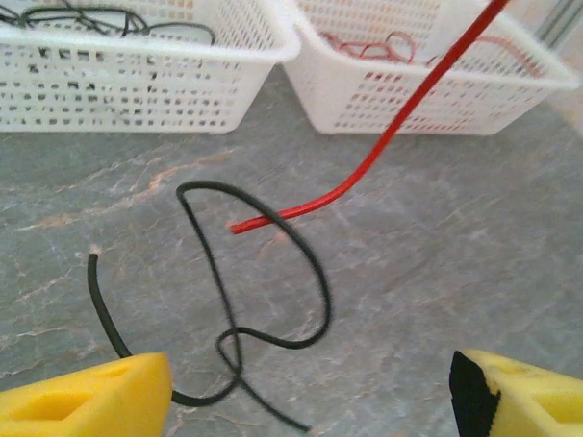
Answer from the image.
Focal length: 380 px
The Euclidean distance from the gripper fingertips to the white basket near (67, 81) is 26.9 cm.
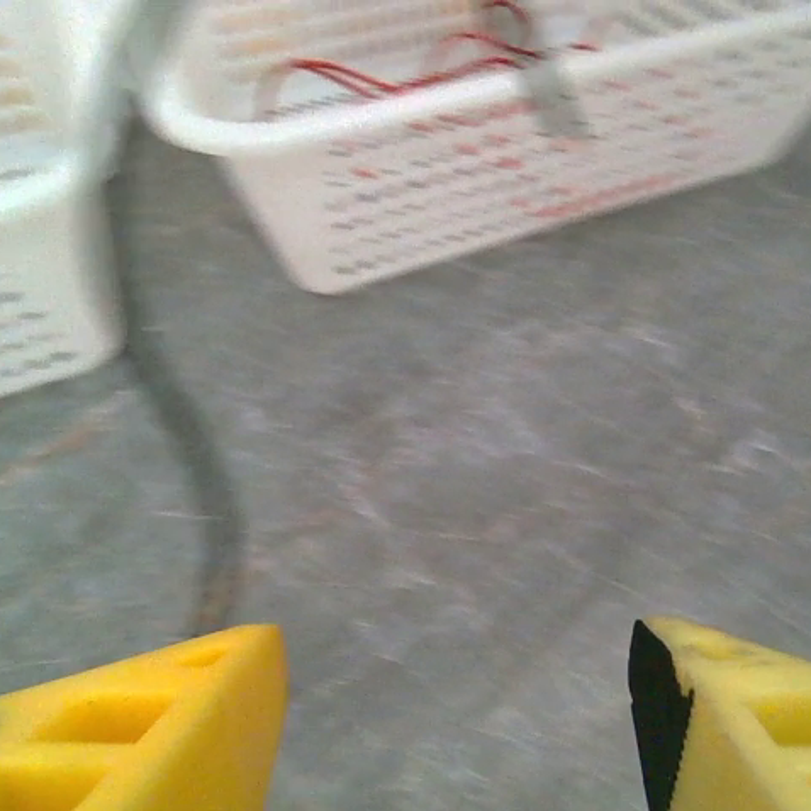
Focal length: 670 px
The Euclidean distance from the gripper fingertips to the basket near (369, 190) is 19.9 cm.
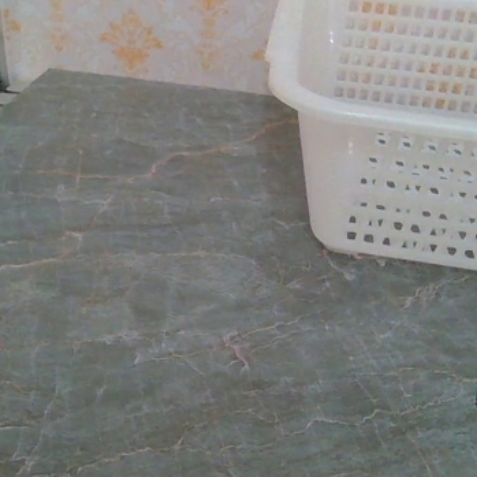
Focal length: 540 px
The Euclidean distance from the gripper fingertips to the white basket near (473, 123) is 17.7 cm.
